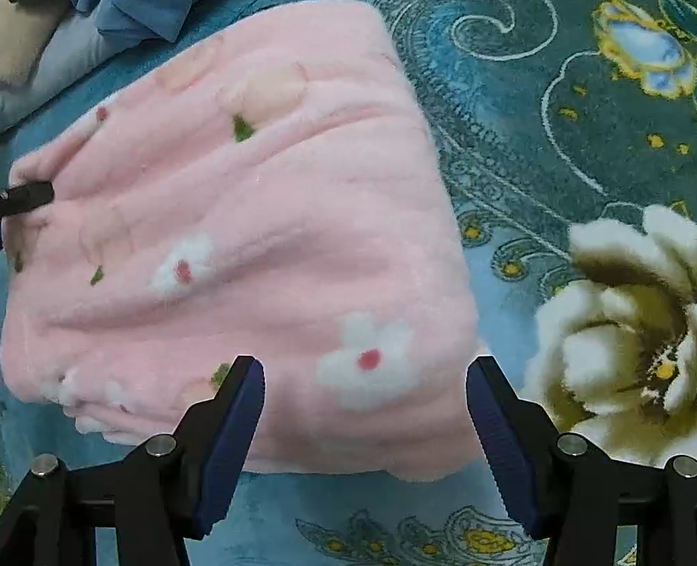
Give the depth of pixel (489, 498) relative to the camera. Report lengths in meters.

About 0.206 meters.

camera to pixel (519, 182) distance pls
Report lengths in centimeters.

About 21.7 centimeters.

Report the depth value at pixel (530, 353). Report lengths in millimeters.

About 205 millimeters.

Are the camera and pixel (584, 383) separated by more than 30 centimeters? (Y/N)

N.

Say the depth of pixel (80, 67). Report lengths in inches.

About 13.6 inches.

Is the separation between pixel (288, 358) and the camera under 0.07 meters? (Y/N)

N.

